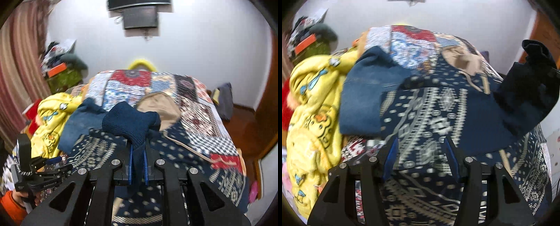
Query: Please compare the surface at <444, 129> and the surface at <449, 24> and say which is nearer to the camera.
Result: the surface at <444, 129>
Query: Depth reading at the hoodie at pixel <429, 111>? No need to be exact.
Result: 8 in
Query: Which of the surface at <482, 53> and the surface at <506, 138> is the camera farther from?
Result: the surface at <482, 53>
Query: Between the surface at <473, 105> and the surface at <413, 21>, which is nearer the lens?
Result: the surface at <473, 105>
